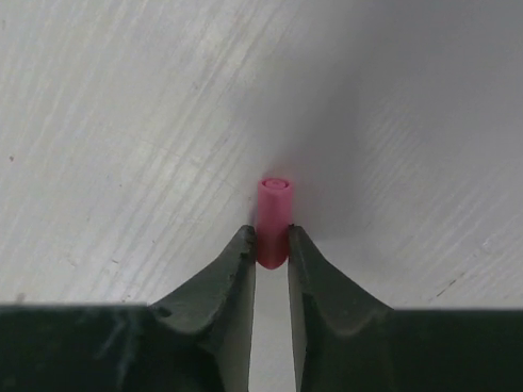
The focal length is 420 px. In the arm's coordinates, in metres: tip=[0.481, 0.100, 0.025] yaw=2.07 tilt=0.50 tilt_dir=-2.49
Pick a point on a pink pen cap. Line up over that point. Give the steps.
Pink pen cap: pixel (275, 204)
Going straight down, the gripper lands at: (272, 233)
Gap right in the picture ≈ 0.001 m
Gap up in the picture ≈ 0.014 m
Picture right, in the arm's axes = (cos(yaw), sin(yaw)) = (cos(2.07), sin(2.07)) = (-0.479, 0.878)
Picture up, in the arm's axes = (-sin(yaw), cos(yaw)) = (-0.878, -0.479)
Move = gap right × picture right + gap up × picture up = 0.001 × (-0.479, 0.878) + 0.014 × (-0.878, -0.479) = (-0.013, -0.006) m
Goal = tip + move = (0.481, 0.100) + (-0.013, -0.006) = (0.468, 0.094) m
Length of the move = √((-0.013)² + (-0.006)²) = 0.014 m
Lined up before the move (within 0.02 m)? 0.014 < 0.02, so yes
